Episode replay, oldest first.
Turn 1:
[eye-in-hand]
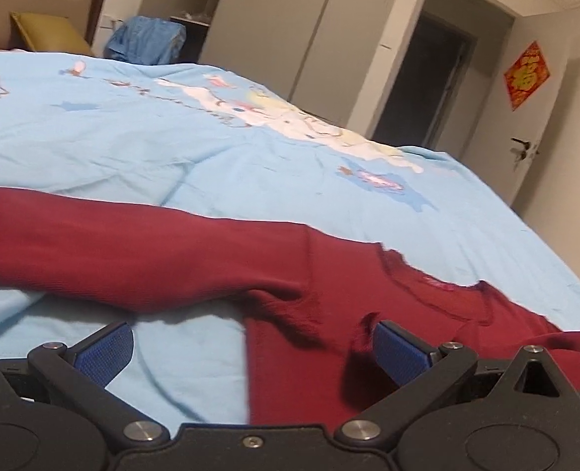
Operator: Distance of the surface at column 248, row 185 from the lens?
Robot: 51.0 centimeters
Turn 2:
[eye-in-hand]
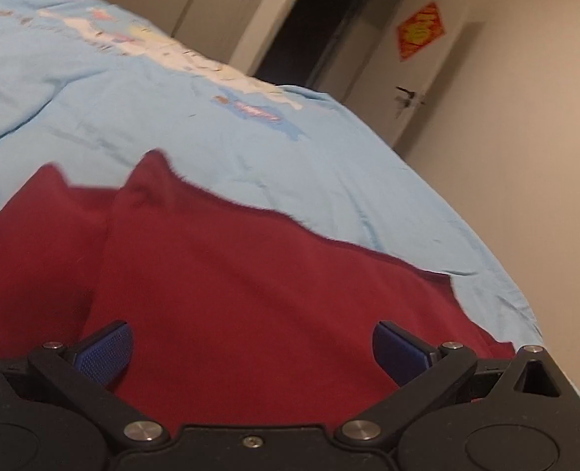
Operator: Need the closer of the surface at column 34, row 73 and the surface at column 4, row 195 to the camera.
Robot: the surface at column 4, row 195
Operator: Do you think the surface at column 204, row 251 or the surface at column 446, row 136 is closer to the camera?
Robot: the surface at column 204, row 251
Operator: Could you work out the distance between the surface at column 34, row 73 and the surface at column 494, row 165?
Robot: 219.7 centimeters
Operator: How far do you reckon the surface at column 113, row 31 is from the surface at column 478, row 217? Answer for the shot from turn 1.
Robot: 266.0 centimeters
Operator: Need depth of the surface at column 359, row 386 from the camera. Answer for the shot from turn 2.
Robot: 20.0 centimeters
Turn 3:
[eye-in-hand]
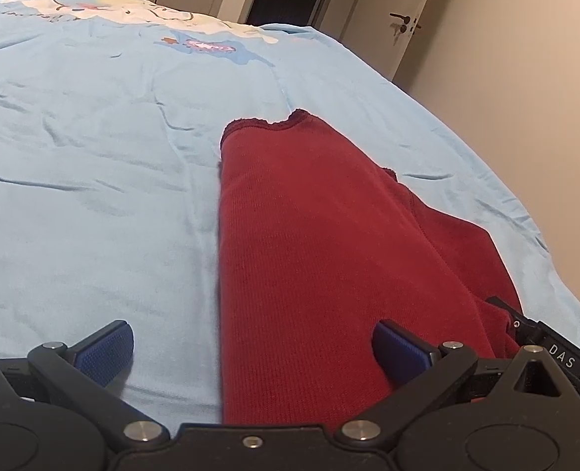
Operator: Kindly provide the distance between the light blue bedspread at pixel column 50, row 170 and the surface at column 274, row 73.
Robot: 55.5 centimeters
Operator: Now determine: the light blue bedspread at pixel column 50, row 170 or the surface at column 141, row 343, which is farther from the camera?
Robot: the light blue bedspread at pixel column 50, row 170
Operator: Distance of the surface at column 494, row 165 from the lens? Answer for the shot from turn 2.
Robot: 191.3 centimeters
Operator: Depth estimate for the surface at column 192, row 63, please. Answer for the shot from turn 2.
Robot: 112.1 centimeters
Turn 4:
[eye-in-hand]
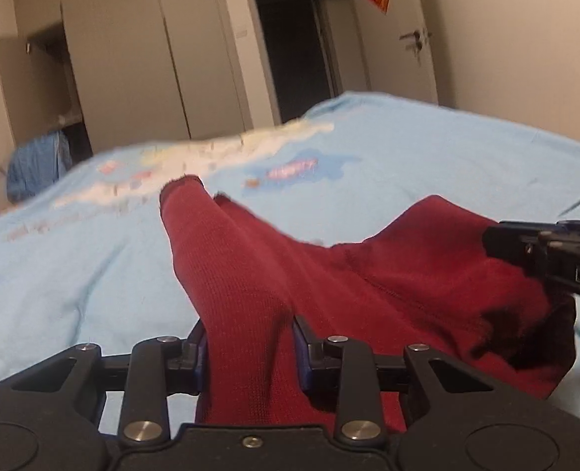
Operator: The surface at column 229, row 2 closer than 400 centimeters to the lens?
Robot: yes
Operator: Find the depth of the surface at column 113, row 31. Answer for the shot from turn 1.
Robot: 220.7 centimeters
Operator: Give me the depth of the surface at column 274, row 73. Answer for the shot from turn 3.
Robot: 68.3 centimeters
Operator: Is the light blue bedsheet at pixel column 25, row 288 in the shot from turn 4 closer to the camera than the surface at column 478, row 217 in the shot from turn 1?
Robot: yes
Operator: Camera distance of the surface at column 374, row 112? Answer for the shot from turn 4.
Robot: 119.5 centimeters
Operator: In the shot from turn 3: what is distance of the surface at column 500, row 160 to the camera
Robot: 166.1 centimeters
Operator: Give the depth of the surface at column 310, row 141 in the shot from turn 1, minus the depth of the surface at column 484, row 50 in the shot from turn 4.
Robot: -85.9 centimeters
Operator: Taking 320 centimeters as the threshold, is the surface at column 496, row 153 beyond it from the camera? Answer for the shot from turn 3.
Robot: no
